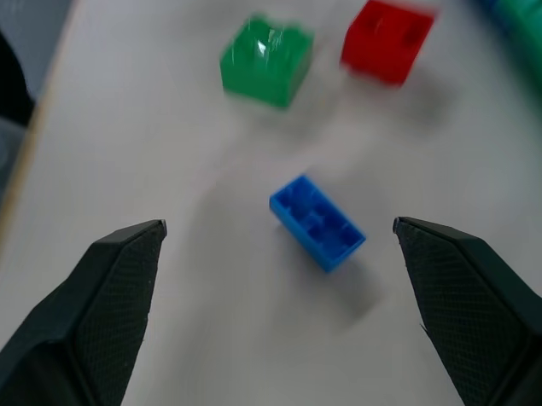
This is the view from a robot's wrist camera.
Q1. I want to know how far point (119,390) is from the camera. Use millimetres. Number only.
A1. 71

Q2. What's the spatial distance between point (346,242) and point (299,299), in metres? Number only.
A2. 0.027

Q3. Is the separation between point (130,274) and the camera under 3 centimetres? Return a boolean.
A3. false

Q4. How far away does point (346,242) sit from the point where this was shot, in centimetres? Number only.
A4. 11.5

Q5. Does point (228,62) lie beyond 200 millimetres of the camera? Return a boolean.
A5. false

